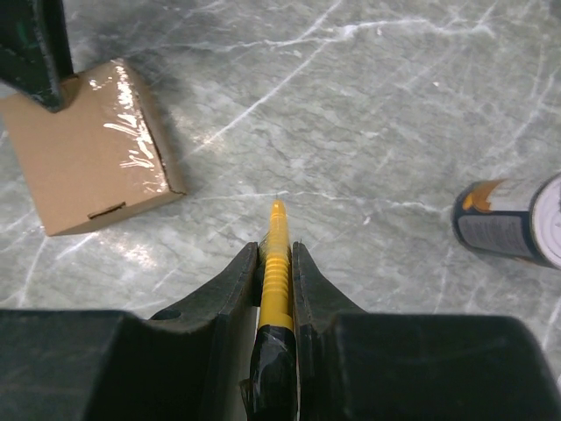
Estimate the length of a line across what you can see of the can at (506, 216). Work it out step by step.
Physical span ≈ 6.4 cm
Endpoints: (506, 179), (506, 256)
Span in pixels = 256 − 179 = 77 px
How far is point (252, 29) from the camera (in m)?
0.331
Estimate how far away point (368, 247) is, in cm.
33.9
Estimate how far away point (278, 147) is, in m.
0.333
